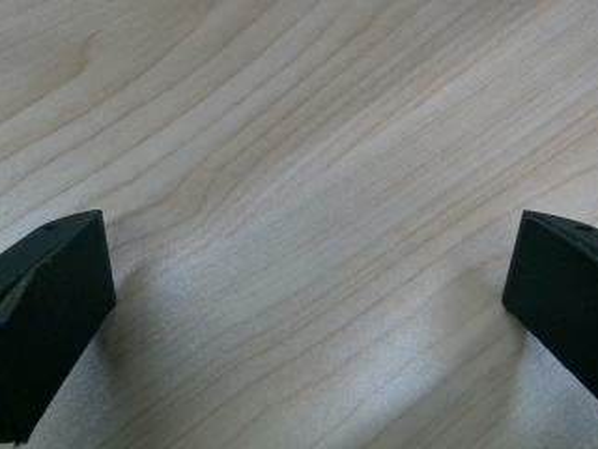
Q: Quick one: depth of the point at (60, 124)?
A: Somewhere near 13.2 cm.
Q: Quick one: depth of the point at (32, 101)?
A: Somewhere near 13.4 cm.
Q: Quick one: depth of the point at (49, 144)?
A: Somewhere near 12.9 cm.
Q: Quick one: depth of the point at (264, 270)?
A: Somewhere near 12.2 cm.
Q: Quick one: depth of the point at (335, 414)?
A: Somewhere near 10.9 cm.
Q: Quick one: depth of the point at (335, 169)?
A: Somewhere near 13.6 cm.
